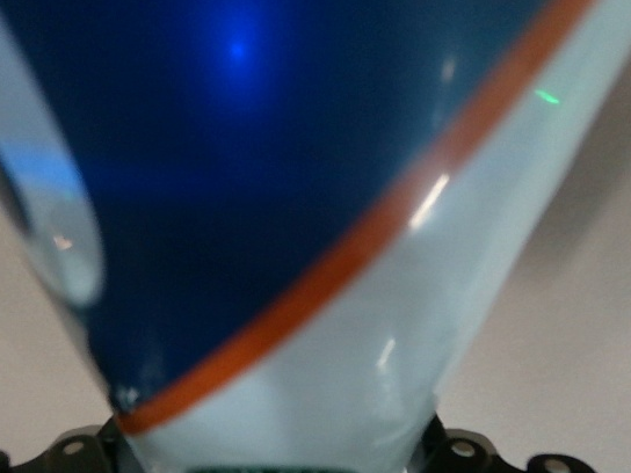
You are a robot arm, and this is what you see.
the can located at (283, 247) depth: 120 millimeters.
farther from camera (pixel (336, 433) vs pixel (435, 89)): Pixel (336, 433).
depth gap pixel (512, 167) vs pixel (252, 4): 32 millimeters.
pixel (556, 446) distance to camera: 221 millimeters.
